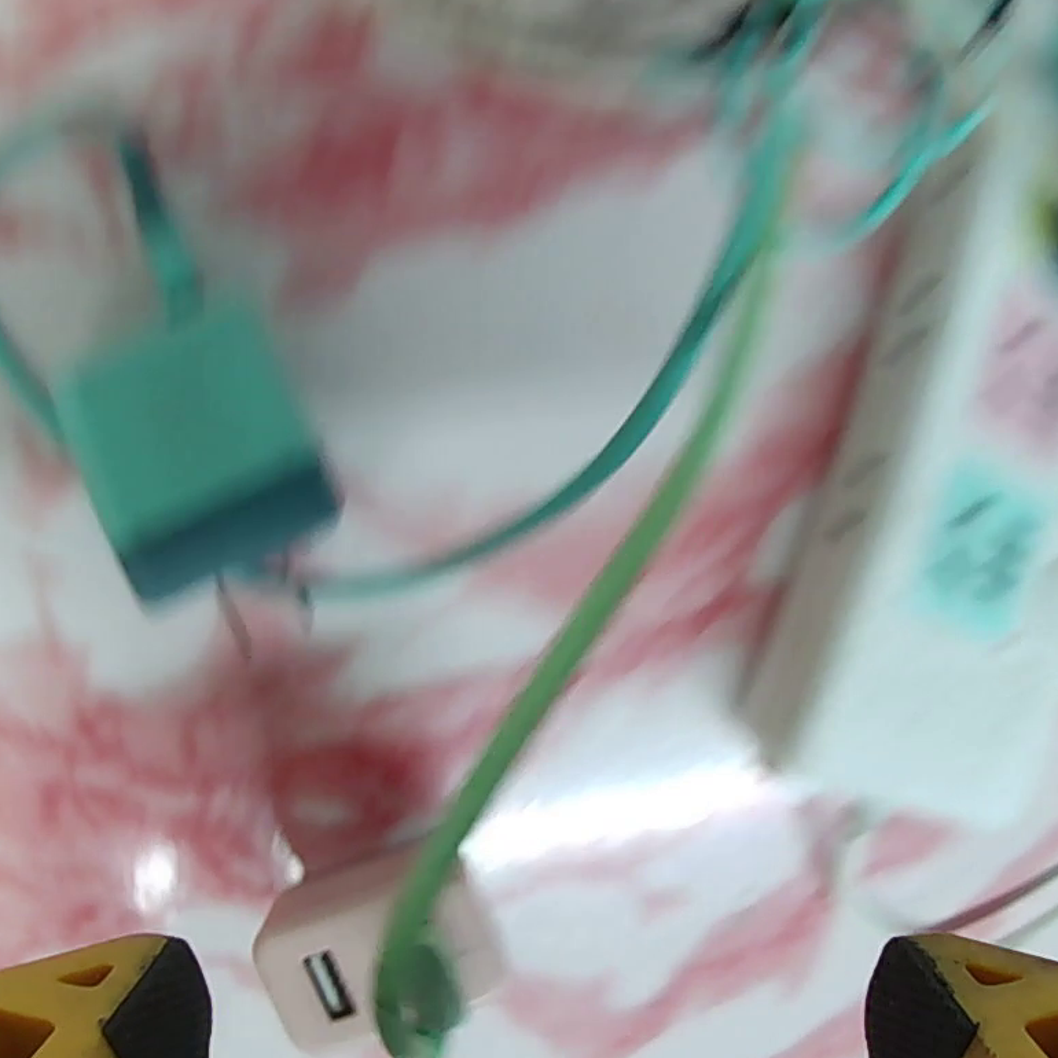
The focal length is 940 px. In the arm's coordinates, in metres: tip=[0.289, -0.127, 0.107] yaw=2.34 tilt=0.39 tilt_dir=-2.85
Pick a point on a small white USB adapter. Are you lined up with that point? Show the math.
Small white USB adapter: pixel (326, 969)
Going straight down, the gripper lands at: (389, 692)
Gap right in the image ≈ -0.018 m
Gap up in the image ≈ -0.030 m
Image right, in the arm's axes = (cos(yaw), sin(yaw)) = (cos(2.34), sin(2.34)) = (-0.696, 0.718)
Image up, in the arm's axes = (-sin(yaw), cos(yaw)) = (-0.718, -0.696)
Move = gap right * image right + gap up * image up = -0.018 * (-0.696, 0.718) + (-0.030) * (-0.718, -0.696) = (0.034, 0.008) m
New position = tip + move = (0.289, -0.127) + (0.034, 0.008) = (0.323, -0.119) m
Distance to move = sqrt(0.034^2 + 0.008^2) = 0.035 m
Lined up (within 0.02 m)? 0.035 >= 0.02, so no
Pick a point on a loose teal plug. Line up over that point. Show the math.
Loose teal plug: pixel (195, 445)
Going straight down, the gripper lands at: (389, 692)
Gap right in the image ≈ -0.036 m
Gap up in the image ≈ 0.052 m
Image right, in the arm's axes = (cos(yaw), sin(yaw)) = (cos(2.34), sin(2.34)) = (-0.696, 0.718)
Image up, in the arm's axes = (-sin(yaw), cos(yaw)) = (-0.718, -0.696)
Move = gap right * image right + gap up * image up = -0.036 * (-0.696, 0.718) + 0.052 * (-0.718, -0.696) = (-0.012, -0.062) m
New position = tip + move = (0.289, -0.127) + (-0.012, -0.062) = (0.277, -0.189) m
Distance to move = sqrt((-0.012)^2 + (-0.062)^2) = 0.063 m
Already lined up (within 0.02 m)? 0.063 >= 0.02, so no
